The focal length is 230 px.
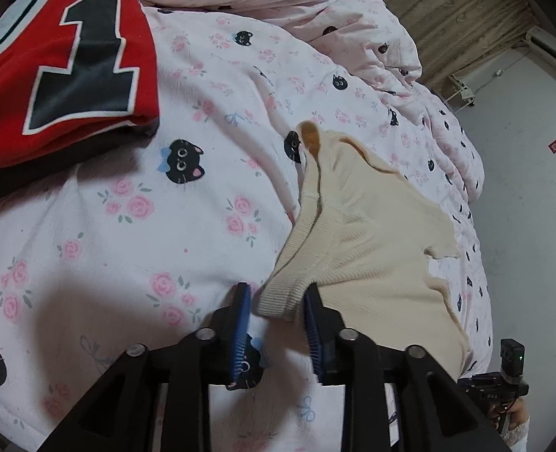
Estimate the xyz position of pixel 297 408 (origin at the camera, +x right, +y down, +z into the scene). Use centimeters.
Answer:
(1.2, 10.6, 10.4)

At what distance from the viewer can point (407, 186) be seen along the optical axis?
1.080ft

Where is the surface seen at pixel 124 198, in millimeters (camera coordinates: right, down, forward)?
(-84, -16, 106)

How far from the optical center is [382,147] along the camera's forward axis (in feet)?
1.102

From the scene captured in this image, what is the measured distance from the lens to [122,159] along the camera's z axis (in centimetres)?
11.5

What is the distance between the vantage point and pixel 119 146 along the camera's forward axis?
0.385ft

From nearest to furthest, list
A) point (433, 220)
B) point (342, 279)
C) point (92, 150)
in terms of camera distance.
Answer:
1. point (92, 150)
2. point (342, 279)
3. point (433, 220)

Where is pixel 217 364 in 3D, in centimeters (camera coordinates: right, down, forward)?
(-2.0, 4.6, 6.6)

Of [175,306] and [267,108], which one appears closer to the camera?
[175,306]

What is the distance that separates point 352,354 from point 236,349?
0.134ft

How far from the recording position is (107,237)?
0.092m

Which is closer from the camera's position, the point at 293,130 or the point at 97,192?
the point at 97,192

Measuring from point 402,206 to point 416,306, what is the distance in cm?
13.8

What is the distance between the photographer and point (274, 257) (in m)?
0.140

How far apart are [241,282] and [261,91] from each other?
0.646 feet

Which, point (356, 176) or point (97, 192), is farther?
point (356, 176)

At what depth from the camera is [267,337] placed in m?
0.117

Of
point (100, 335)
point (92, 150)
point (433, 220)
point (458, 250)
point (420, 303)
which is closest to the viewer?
point (100, 335)

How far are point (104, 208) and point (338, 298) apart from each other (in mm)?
148

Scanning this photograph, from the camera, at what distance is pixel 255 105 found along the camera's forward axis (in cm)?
20.2

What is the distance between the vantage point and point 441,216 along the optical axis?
0.386 metres

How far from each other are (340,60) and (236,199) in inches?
14.95

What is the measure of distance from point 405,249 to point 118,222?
24.4 cm
